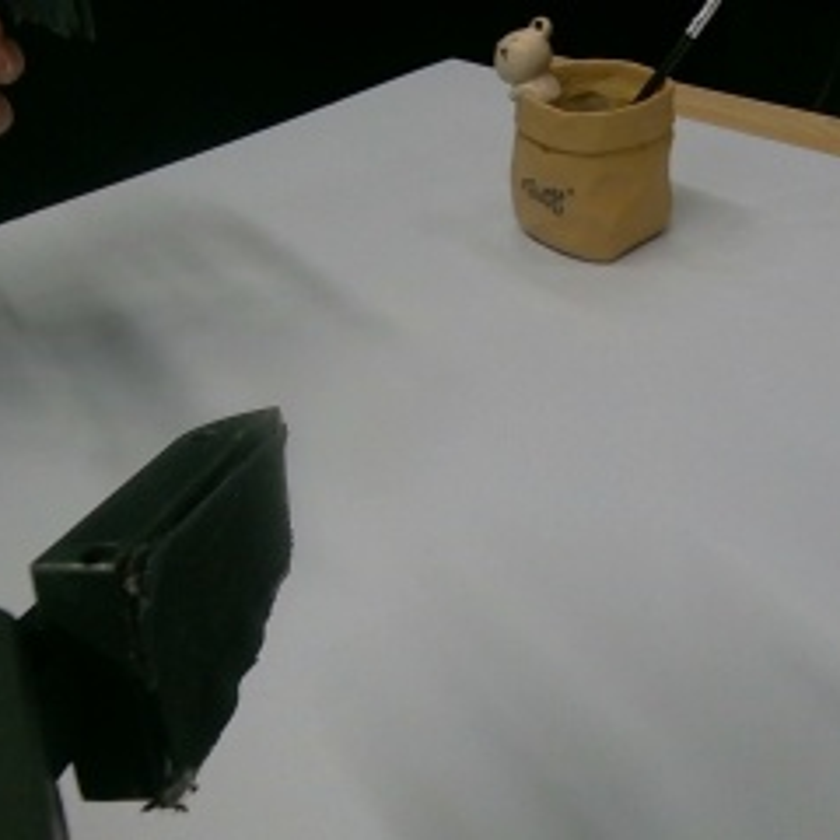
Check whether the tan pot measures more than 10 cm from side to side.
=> No.
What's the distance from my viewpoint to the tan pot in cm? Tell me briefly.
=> Measured from the camera, the tan pot is 34.7 cm away.
